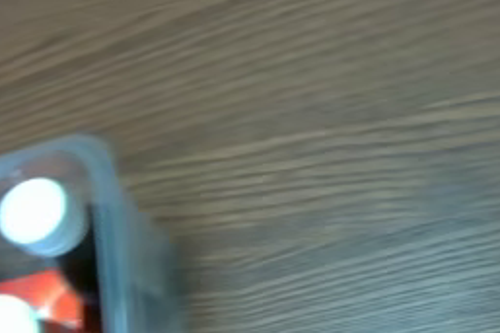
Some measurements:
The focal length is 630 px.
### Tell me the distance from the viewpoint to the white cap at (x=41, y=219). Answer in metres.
0.267

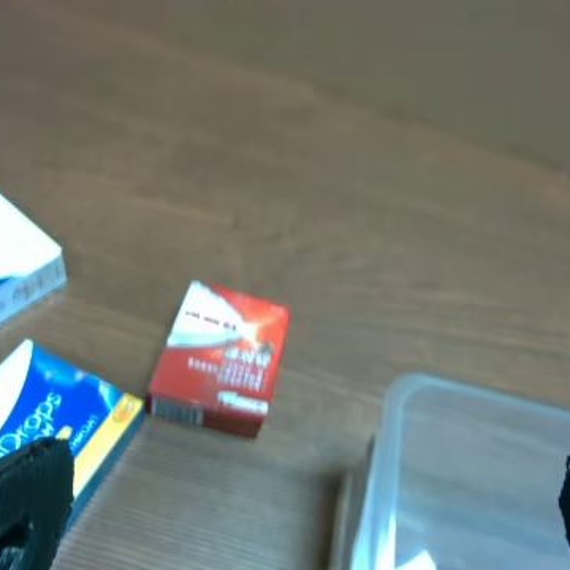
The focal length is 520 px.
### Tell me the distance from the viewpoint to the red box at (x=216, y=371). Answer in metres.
0.316

